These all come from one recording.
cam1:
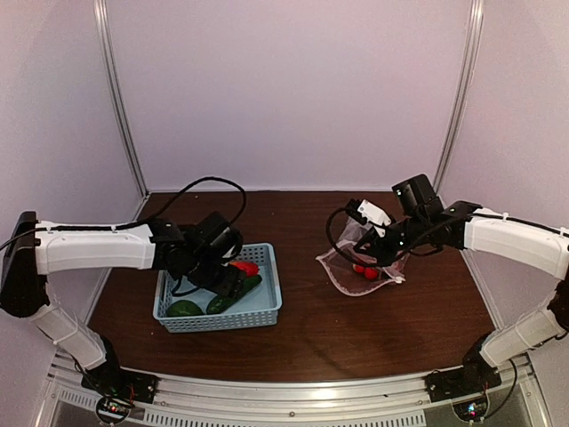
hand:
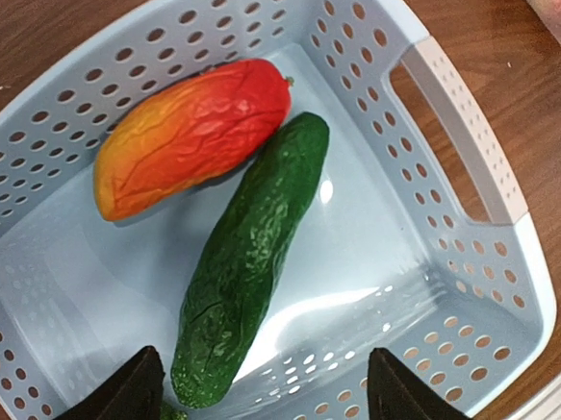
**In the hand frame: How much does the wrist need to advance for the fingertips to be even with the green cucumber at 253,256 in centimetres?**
5.4 cm in the pointing direction.

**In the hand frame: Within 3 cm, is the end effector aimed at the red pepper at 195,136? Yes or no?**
No

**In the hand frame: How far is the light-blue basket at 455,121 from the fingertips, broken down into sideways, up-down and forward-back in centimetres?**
7.1 cm right, 7.0 cm up and 4.4 cm forward from the fingertips.

